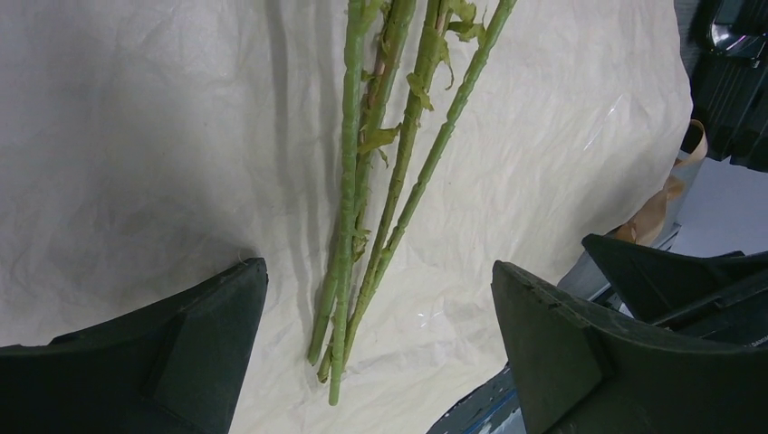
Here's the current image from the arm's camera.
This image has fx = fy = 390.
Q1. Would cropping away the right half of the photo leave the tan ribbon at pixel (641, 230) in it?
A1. no

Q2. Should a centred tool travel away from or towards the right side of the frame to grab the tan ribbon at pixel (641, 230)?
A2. towards

